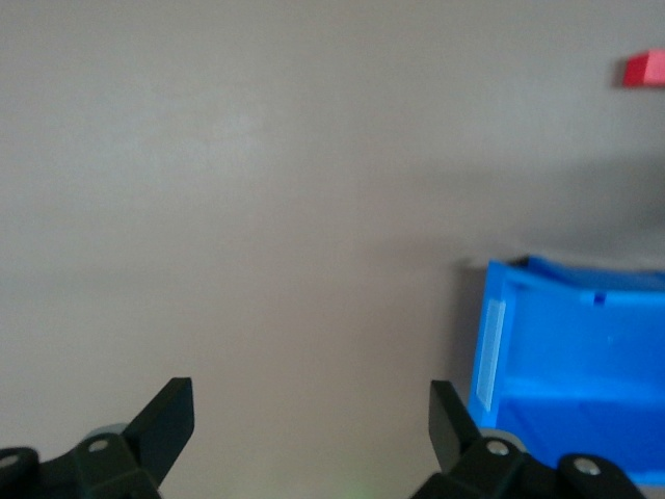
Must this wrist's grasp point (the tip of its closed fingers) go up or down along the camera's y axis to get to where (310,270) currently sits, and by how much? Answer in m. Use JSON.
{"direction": "up", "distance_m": 0.039}

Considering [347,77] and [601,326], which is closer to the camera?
[347,77]

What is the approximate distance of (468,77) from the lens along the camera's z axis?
1.651 feet

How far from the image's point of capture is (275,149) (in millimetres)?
521

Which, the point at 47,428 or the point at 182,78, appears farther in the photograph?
the point at 47,428

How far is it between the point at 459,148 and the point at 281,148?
0.232 m

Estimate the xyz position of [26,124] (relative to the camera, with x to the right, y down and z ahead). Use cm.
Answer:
(-39.8, -16.7, 51.4)

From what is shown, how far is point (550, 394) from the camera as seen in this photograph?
60.8cm

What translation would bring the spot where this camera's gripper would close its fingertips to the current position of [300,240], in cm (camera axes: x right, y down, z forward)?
(-3.7, -8.0, 38.5)

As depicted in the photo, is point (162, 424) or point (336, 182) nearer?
point (162, 424)

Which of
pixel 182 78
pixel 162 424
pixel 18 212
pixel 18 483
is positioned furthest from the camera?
pixel 18 212

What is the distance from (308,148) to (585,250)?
0.402 metres

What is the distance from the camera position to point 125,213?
0.539 metres

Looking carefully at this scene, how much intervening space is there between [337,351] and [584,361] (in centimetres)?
36.8

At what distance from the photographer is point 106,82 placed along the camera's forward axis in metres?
0.500

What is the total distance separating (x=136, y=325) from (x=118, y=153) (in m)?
0.241

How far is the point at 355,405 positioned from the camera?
608mm

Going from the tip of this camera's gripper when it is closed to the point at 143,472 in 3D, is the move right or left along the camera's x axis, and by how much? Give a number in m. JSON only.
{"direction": "left", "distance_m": 0.034}

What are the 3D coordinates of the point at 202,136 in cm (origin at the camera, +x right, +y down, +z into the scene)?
(-17.2, -15.1, 51.6)

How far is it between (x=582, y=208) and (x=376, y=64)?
13.08 inches

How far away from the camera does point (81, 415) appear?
612 mm

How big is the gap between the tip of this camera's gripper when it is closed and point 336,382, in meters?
0.453

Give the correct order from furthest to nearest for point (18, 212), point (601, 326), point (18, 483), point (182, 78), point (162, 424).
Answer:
point (601, 326) > point (18, 212) > point (182, 78) > point (162, 424) > point (18, 483)

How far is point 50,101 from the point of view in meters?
0.507

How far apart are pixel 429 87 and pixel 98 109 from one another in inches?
16.60

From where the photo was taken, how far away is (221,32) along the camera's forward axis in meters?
0.489

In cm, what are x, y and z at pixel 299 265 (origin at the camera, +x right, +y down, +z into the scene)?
(-4.9, 1.6, 55.7)
